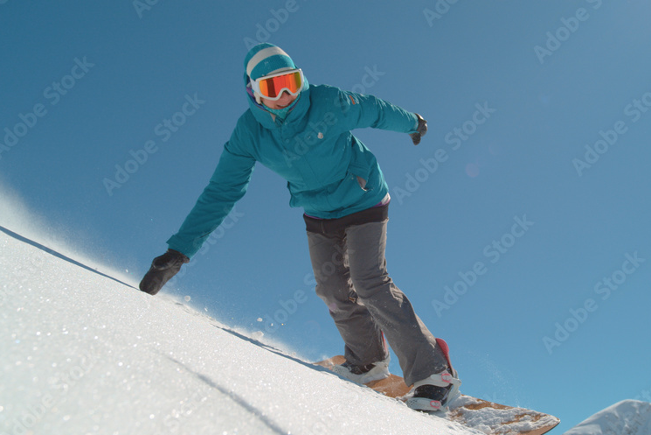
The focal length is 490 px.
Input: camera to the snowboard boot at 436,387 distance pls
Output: 1.84m
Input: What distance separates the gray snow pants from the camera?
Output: 1.95m
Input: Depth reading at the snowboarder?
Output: 2.11m
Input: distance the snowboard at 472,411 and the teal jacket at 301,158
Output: 1.34m
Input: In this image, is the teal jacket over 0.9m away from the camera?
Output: yes
